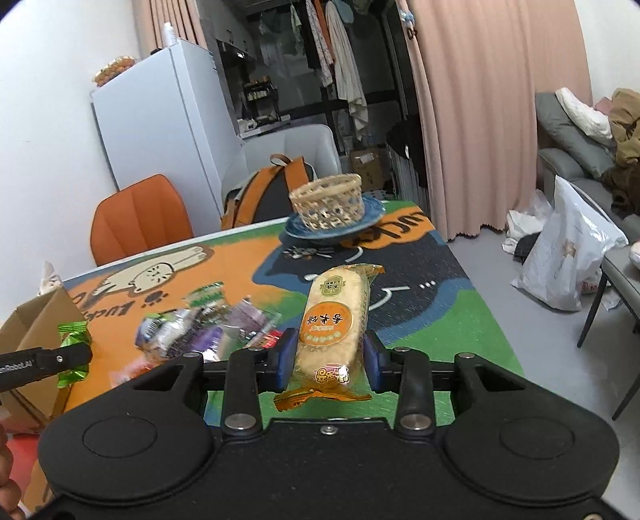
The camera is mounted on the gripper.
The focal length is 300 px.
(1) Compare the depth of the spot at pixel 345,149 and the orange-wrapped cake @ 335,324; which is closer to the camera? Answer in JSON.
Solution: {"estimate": "orange-wrapped cake @ 335,324"}
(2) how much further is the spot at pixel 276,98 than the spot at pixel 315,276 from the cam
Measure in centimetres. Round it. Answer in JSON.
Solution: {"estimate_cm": 239}
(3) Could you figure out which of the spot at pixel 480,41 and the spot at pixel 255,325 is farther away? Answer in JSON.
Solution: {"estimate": "spot at pixel 480,41"}
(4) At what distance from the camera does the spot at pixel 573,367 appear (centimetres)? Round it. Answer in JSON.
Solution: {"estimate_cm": 78}
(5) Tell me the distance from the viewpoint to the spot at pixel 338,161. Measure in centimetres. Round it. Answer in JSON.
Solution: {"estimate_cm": 83}
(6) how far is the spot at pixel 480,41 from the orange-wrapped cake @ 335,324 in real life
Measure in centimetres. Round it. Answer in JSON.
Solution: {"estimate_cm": 178}
